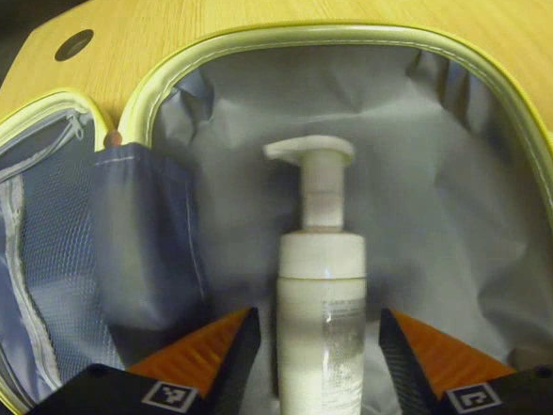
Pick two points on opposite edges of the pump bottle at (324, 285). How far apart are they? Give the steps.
Actual size ≈ 4.3 cm
Edge pixels: (277, 288), (366, 283)
Size in pixels = √((366 - 277)² + (288 - 283)²) = 89 px
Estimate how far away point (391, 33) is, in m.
0.157
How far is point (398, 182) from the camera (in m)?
0.193
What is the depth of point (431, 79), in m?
0.178
